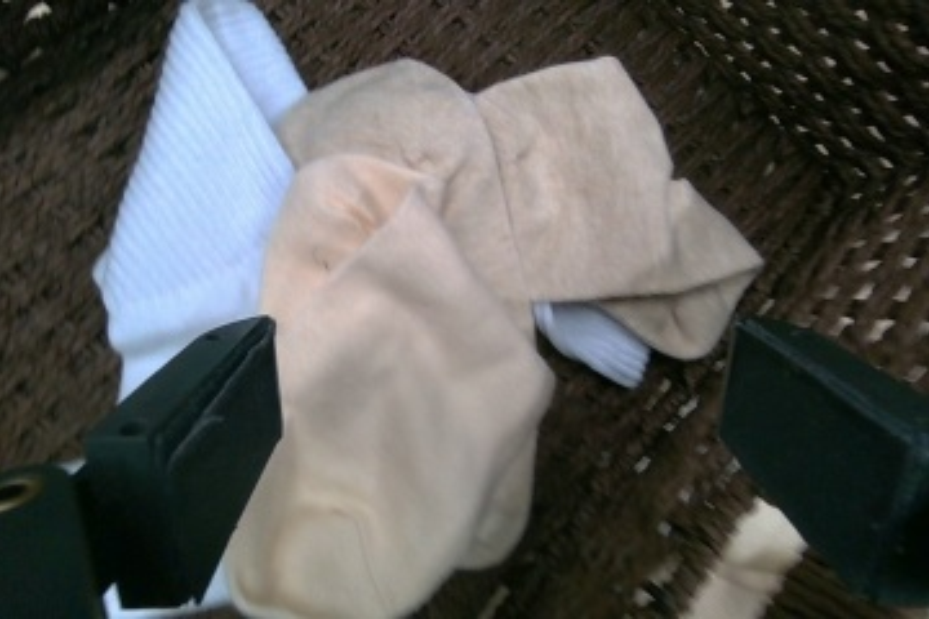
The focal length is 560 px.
Query: In the wrist camera image, does the beige cloth at (486, 202) need to be moved right or left to be at the basket at (821, 99)?
(A) left
(B) right
Result: (B) right
Query: If the robot picked up the basket at (821, 99), which way would it have to carry it in the image to reach the beige cloth at (486, 202), down or up?
(A) up
(B) down
Result: (B) down
Query: The basket at (821, 99) stays put; if you carried the white sock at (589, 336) there, would you move it right or left across the image?
(A) left
(B) right
Result: (B) right
Query: Which is it in the photo: is the beige cloth at (486, 202) up or down from the white sock?
(A) down
(B) up
Result: (B) up
Query: For grasp planning: is the width of the white sock more than 0.044 meters?
(A) Yes
(B) No
Result: (B) No
